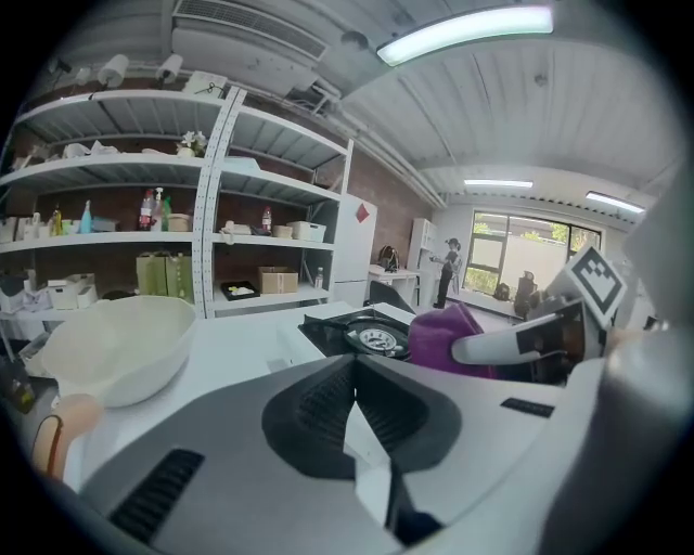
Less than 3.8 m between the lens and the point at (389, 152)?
yes
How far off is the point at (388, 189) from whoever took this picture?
274.0 cm
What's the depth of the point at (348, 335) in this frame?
28.0 cm
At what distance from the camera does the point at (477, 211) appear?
361.7 cm
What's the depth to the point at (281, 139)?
105.8 cm
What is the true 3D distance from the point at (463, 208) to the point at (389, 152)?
305.7 cm
